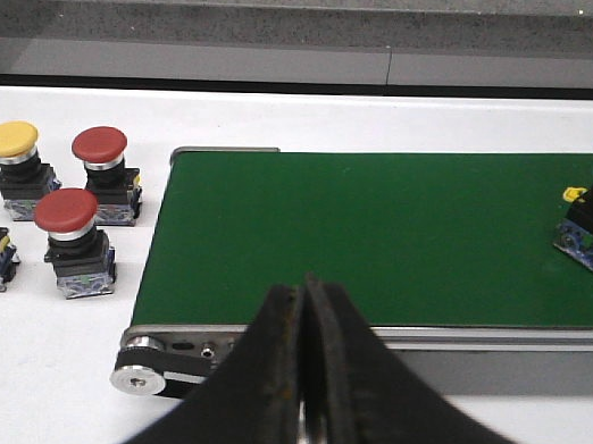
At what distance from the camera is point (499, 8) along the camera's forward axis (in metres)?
0.52

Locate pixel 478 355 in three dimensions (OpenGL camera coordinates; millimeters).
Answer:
(109, -80, -340)

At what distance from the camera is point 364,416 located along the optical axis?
0.07 metres

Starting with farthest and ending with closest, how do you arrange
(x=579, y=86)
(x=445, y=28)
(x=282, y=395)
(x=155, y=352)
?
(x=579, y=86)
(x=445, y=28)
(x=155, y=352)
(x=282, y=395)

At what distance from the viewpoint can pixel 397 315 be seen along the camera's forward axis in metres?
0.31

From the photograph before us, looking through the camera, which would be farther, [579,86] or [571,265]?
[579,86]

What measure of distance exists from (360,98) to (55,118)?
12.13 inches

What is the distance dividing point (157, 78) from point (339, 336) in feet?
1.80

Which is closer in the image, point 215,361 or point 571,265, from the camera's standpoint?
point 215,361

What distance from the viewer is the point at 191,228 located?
1.157ft

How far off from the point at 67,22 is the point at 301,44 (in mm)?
229

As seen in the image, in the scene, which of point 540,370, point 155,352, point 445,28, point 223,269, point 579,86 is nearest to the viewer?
point 155,352

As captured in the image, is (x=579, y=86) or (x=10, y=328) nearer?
(x=10, y=328)

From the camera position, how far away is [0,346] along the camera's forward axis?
0.37 metres

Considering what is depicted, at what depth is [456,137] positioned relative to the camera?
533 mm

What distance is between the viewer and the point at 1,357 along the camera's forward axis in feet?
1.19

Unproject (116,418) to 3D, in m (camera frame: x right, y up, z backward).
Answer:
(-0.105, -0.115, -0.336)

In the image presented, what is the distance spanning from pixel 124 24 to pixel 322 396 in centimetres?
52.5

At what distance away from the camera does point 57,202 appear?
1.167 feet

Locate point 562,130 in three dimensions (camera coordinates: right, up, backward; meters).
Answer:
(0.261, 0.090, -0.543)

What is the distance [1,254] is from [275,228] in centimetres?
19.2

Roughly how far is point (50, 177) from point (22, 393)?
0.551ft

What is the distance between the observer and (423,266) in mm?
331
